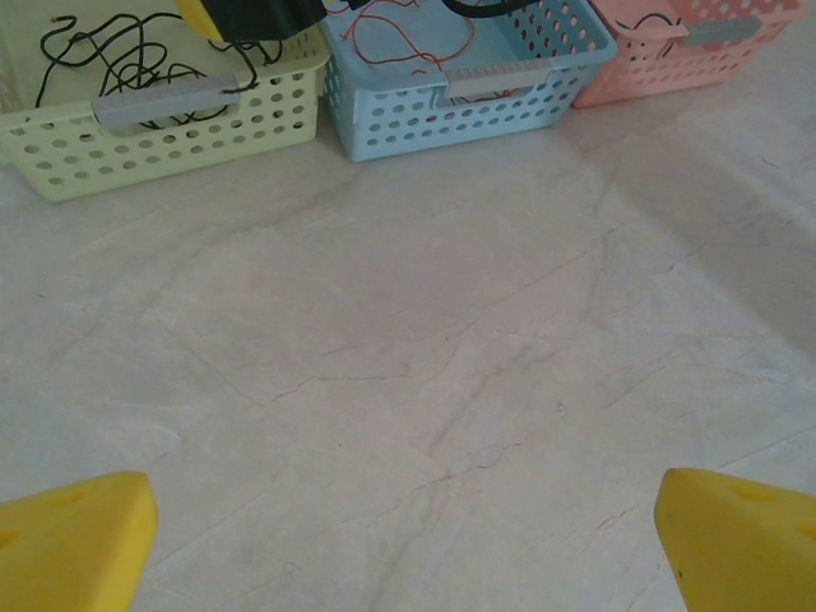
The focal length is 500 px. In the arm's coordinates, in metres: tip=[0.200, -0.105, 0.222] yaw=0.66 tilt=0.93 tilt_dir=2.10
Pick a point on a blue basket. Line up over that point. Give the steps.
Blue basket: at (445, 102)
Spot straight below the gripper: (340, 537)
Offset right in the picture ~ 0.058 m
Offset up in the picture ~ 0.273 m
Picture right, in the arm's axes = (cos(yaw), sin(yaw)) = (cos(0.66), sin(0.66)) = (0.790, 0.613)
Picture up, in the arm's axes = (-sin(yaw), cos(yaw)) = (-0.613, 0.790)
Move = offset right * picture right + offset up * picture up = 0.058 * (0.790, 0.613) + 0.273 * (-0.613, 0.790) = (-0.122, 0.251) m
Target = tip + move = (0.200, -0.105) + (-0.122, 0.251) = (0.078, 0.146) m
Length of the move = sqrt((-0.122)**2 + 0.251**2) = 0.279 m
Lined up already (within 0.02 m)? 0.279 >= 0.02, so no
